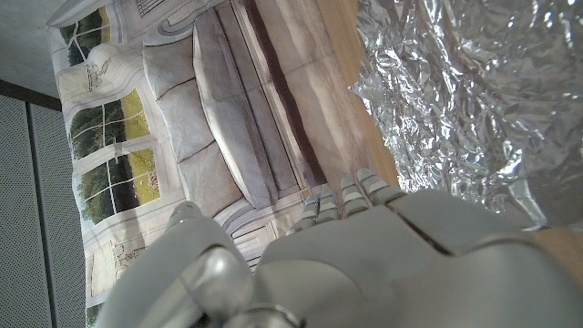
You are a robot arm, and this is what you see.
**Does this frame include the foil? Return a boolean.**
True

